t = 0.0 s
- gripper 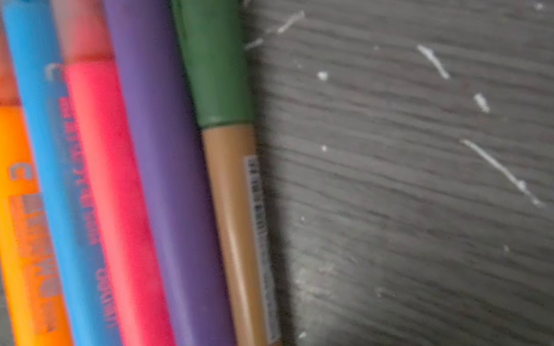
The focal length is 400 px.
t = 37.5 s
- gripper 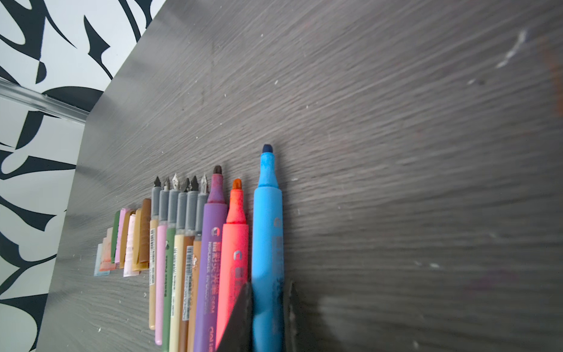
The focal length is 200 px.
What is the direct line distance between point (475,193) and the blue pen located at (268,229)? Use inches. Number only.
3.0
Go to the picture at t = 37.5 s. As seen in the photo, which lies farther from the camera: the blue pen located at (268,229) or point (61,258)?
point (61,258)
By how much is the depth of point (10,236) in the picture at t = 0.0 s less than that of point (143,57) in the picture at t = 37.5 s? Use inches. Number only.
8.5
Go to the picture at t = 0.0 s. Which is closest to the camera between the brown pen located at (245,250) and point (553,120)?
point (553,120)
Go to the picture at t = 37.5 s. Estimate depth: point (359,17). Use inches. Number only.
4.3
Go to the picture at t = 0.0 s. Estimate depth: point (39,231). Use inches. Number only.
4.9
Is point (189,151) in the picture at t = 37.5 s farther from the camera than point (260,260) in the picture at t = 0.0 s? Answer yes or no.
Yes.
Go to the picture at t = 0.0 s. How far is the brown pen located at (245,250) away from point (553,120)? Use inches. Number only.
2.9
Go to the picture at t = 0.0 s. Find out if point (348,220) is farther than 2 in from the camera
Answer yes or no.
Yes.
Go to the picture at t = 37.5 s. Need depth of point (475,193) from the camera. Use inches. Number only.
2.7
